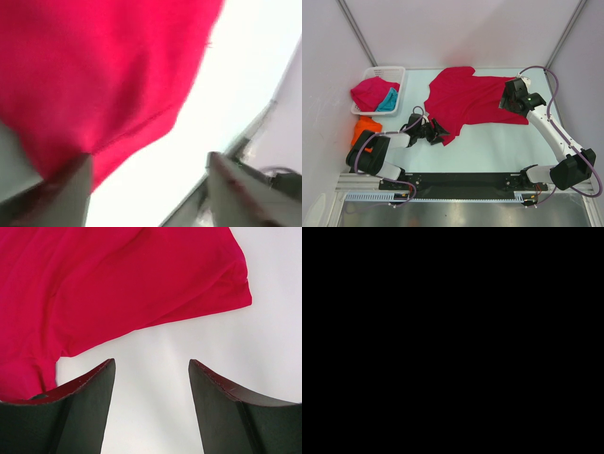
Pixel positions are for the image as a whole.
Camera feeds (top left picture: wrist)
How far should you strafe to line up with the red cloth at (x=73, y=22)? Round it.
0.02 m left.
